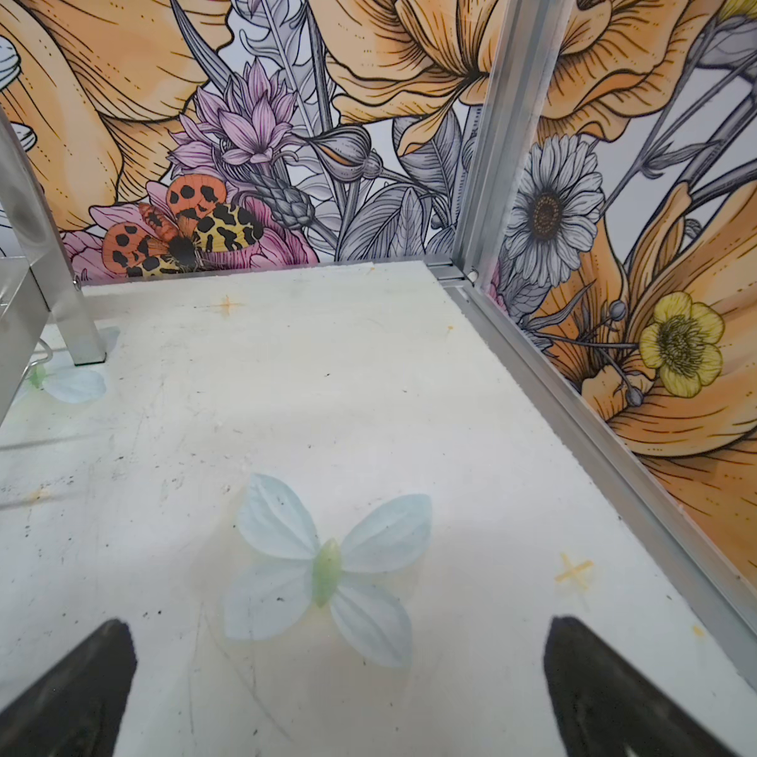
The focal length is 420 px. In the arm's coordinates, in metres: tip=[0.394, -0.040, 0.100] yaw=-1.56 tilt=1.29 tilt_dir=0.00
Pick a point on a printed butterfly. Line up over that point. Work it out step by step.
Printed butterfly: at (322, 563)
Where the gripper would land: (326, 743)
Offset right in the image ≈ -0.003 m
Offset up in the image ≈ 0.067 m
Image right, in the arm's axes = (cos(yaw), sin(yaw)) = (cos(-1.56), sin(-1.56)) = (0.011, -1.000)
Image up, in the arm's axes = (-sin(yaw), cos(yaw)) = (1.000, 0.011)
Move = offset right · image right + offset up · image up = -0.003 · (0.011, -1.000) + 0.067 · (1.000, 0.011) = (0.067, 0.004) m
Target = tip + move = (0.394, -0.040) + (0.067, 0.004) = (0.461, -0.036) m
Length of the move = √(0.067² + 0.004²) = 0.067 m
Lined up already (within 0.02 m)? 0.067 ≥ 0.02, so no
